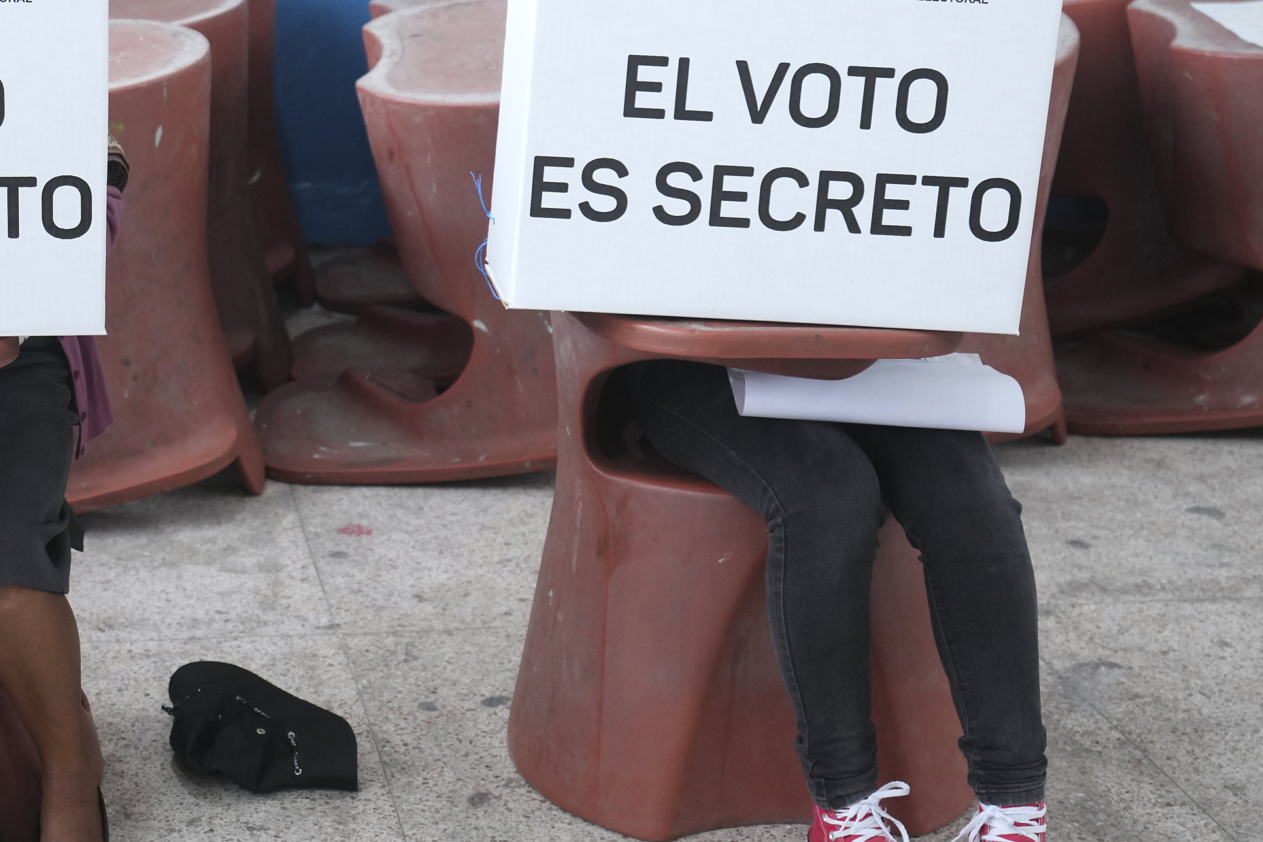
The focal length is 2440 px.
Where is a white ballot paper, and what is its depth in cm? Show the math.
Position in the image: (892, 395)
Edge pixels: (736, 395), (1021, 395)
Size in pixels = 1021 - 736 = 285 px
Real size ≈ 26.9 cm
Depth = focal length × real size / size in pixels = 2440 × 26.9 / 285 = 230.3 cm
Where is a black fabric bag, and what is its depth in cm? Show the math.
Position in the image: (256, 732)
Edge pixels: (170, 698), (358, 771)
Size in pixels = √((358 - 170)² + (771 - 698)²) = 202 px
Real size ≈ 21.4 cm
Depth = focal length × real size / size in pixels = 2440 × 21.4 / 202 = 258.5 cm
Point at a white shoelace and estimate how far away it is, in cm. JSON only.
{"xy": [863, 831], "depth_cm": 231.0}
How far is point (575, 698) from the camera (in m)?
2.508
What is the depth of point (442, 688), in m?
2.786
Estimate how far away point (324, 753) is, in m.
2.572
